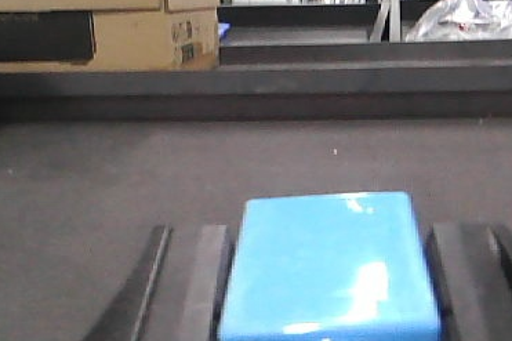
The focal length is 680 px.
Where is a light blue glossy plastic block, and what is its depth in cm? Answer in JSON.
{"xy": [330, 325], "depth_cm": 8.5}
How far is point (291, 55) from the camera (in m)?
1.265
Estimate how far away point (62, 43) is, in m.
1.077
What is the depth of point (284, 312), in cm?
8.7
